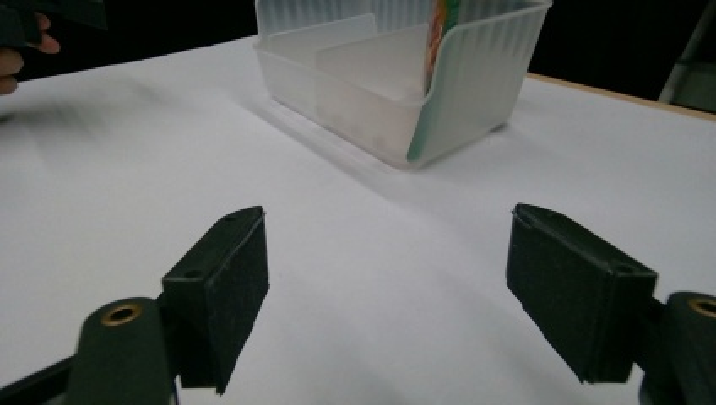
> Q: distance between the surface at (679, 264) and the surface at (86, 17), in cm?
roughly 46.3 cm
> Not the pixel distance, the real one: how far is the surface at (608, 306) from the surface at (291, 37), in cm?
roughly 33.5 cm
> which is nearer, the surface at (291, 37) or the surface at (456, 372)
the surface at (456, 372)
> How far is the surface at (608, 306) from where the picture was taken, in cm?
roughly 6.7 cm
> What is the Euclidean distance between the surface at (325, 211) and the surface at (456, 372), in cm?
roughly 11.9 cm
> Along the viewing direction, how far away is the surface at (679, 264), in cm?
roughly 18.4 cm
